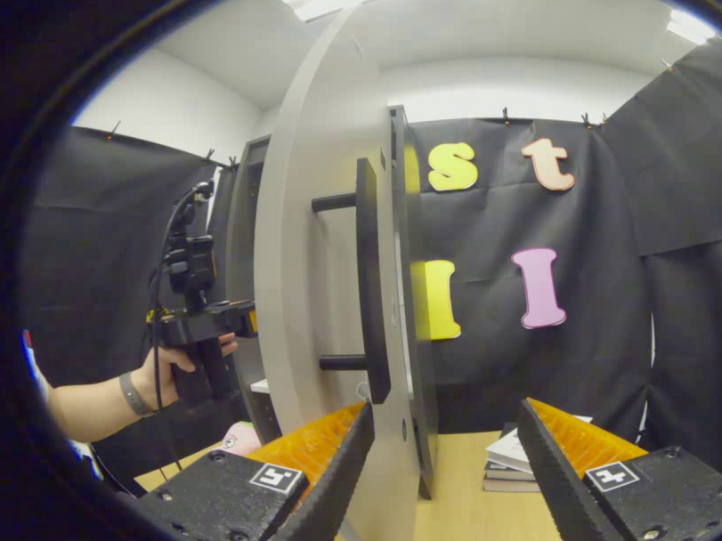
| the surface at (255, 435) depth (from camera) | 596 mm |
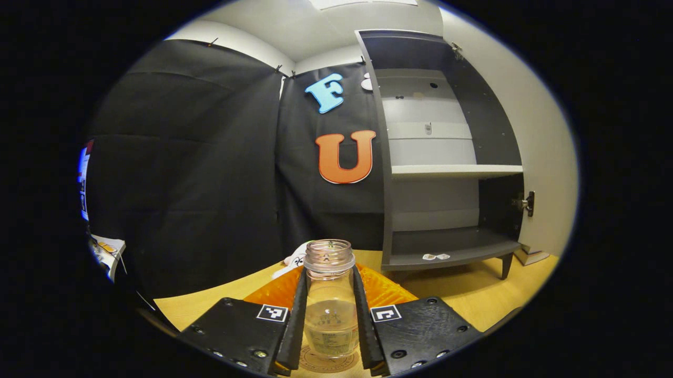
| the cabinet @ (447, 167) depth (from camera) | 243 mm |
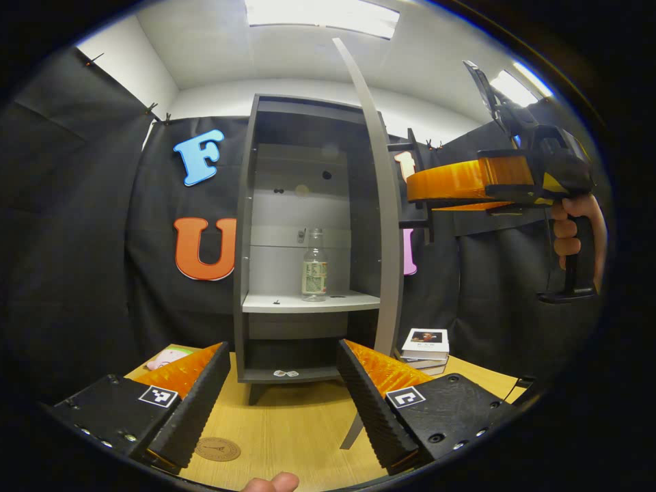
| the surface at (424, 138) depth (from camera) | 1207 mm |
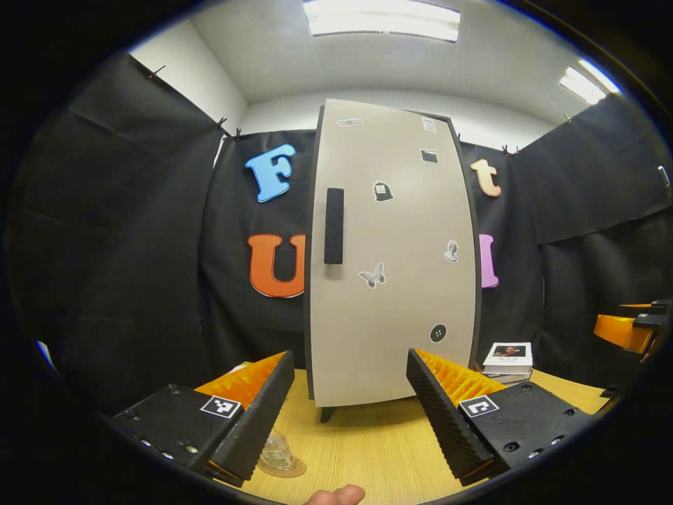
| the surface at (234, 297) depth (from camera) | 836 mm |
